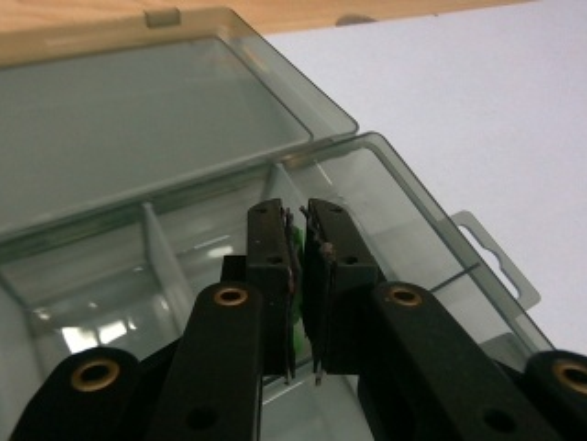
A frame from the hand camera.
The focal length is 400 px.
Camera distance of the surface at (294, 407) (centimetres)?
13.9 centimetres
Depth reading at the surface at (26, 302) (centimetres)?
13.0 centimetres
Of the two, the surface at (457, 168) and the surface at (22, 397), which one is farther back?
the surface at (457, 168)
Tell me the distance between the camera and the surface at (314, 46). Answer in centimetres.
25.2 centimetres
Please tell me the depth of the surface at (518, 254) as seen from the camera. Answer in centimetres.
20.5 centimetres
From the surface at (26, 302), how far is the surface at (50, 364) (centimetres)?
2.3 centimetres
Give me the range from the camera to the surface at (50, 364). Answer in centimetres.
12.5 centimetres
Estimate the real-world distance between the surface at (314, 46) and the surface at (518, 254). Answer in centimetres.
16.6 centimetres
